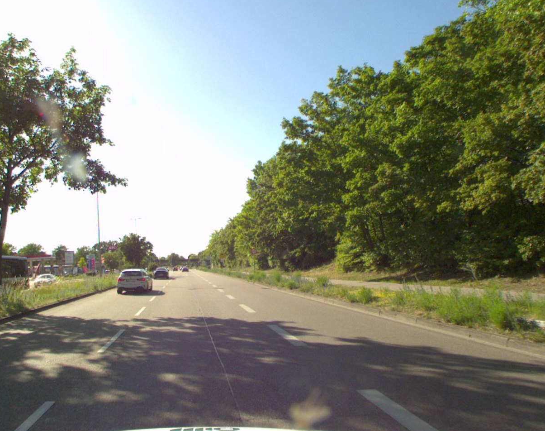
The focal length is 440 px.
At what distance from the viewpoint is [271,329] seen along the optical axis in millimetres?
10116

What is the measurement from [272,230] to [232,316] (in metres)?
33.2

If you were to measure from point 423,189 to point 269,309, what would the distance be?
321 inches

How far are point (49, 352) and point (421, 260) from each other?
17759 millimetres

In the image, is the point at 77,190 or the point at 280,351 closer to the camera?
the point at 280,351

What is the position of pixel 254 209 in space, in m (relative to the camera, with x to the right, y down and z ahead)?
(-2.48, -0.62, 52.38)

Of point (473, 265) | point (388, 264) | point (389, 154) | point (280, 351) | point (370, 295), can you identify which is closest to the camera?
point (280, 351)

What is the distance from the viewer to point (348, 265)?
32.0m

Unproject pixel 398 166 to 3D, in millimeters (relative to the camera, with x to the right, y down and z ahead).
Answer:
(5313, -2016, 20871)

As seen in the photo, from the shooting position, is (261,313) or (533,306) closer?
(533,306)

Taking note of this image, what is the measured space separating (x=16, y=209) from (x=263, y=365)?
49.4 feet

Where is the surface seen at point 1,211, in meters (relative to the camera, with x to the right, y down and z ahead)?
(-11.03, -0.22, 16.33)

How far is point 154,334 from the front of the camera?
9.41 metres

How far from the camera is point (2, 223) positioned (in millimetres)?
16236

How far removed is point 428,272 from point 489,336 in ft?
44.6

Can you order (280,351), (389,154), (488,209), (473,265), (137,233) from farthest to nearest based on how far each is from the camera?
1. (137,233)
2. (389,154)
3. (488,209)
4. (473,265)
5. (280,351)

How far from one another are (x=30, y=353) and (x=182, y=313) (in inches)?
269

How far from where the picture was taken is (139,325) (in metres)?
10.9

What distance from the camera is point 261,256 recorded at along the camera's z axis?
61.2 metres

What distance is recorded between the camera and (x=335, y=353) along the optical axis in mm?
7396

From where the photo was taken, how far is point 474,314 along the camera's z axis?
9.90 meters

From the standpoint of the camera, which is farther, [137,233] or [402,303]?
[137,233]

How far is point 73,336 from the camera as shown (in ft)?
29.8
